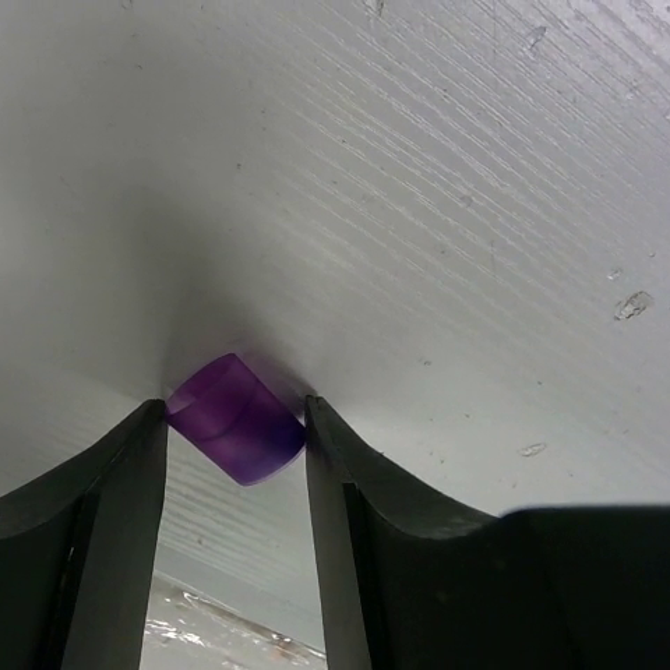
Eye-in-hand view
1. Fingertips to the purple cap, what's the distance? [m] Just the number.
0.011
